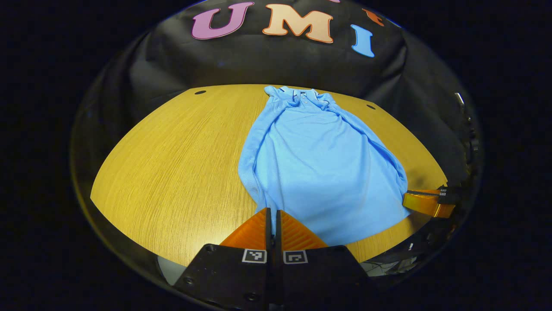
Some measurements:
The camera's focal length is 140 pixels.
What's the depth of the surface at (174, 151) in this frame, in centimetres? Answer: 20.1cm.
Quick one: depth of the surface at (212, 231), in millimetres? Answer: 119mm.
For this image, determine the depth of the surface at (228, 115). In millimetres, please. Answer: 306mm.
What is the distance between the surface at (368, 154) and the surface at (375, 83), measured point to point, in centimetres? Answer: 71.6cm.
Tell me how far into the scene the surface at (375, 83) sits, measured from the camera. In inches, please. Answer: 21.1in.
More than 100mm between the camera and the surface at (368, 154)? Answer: Yes.
